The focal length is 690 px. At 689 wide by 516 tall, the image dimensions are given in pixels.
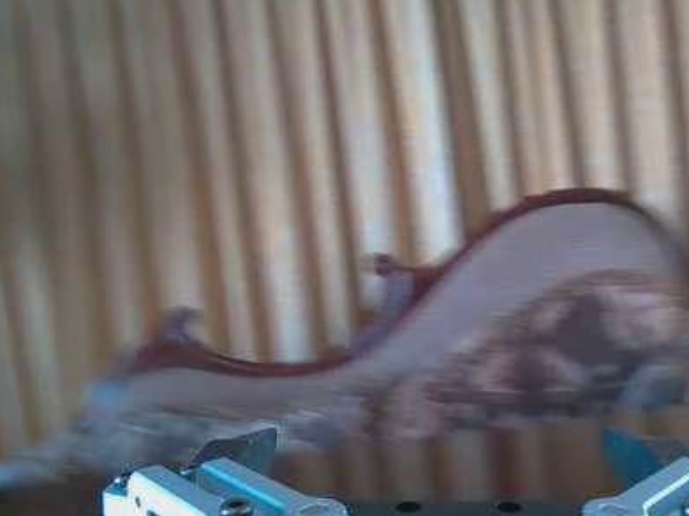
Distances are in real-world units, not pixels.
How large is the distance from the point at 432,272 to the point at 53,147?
1471 mm

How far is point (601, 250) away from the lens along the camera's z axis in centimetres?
170.9

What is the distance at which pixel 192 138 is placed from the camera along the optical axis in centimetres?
245.8

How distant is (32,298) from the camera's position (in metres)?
2.544

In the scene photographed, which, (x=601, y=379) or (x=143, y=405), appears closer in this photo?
(x=601, y=379)

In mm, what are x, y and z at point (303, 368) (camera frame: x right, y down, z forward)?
(-106, 300, 1867)

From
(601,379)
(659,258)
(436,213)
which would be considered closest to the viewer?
(601,379)

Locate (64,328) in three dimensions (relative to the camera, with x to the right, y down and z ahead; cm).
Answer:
(-99.1, 25.3, 254.0)

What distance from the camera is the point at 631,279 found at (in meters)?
1.537

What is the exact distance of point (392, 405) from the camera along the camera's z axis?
164.3 cm

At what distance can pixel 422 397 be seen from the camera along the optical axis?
5.115ft

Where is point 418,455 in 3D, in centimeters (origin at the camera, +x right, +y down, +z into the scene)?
(6.7, 17.9, 61.6)

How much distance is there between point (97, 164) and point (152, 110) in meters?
0.272

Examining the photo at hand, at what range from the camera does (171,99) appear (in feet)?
8.078

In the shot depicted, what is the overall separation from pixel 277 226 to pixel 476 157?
2.387 feet

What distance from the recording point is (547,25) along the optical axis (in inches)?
91.85

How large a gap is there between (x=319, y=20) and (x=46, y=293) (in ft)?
4.452

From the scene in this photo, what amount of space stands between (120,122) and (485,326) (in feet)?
5.073

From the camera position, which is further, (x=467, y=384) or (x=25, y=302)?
(x=25, y=302)

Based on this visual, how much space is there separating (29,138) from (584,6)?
1977 mm

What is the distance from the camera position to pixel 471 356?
62.24 inches

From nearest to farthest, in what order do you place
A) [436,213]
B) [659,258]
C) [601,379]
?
[601,379]
[659,258]
[436,213]
